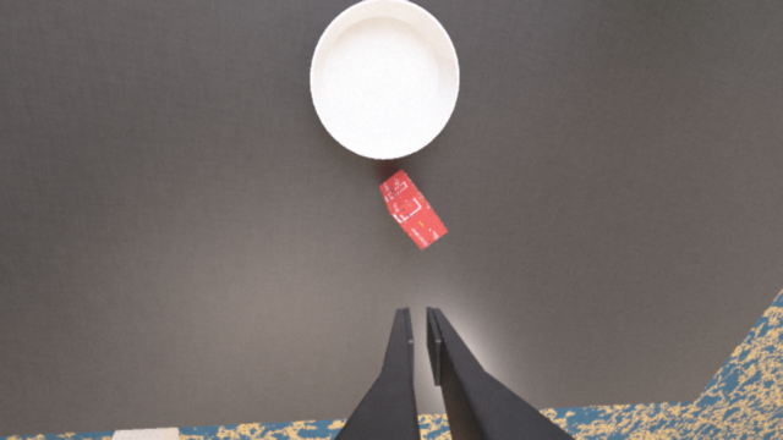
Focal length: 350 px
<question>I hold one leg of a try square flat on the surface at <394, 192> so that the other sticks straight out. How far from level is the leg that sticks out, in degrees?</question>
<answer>0</answer>
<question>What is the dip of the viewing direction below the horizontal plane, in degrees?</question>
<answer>62</answer>
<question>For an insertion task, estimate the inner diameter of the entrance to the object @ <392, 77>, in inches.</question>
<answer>4.7</answer>
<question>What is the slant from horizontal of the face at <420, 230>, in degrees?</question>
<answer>0</answer>
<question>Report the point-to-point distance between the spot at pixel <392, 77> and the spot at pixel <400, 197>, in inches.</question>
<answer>4.2</answer>
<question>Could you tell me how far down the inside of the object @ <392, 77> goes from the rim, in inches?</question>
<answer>1.0</answer>
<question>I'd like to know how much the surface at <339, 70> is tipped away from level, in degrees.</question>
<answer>0</answer>
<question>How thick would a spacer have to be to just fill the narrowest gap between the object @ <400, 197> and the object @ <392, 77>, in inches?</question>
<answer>0.9</answer>
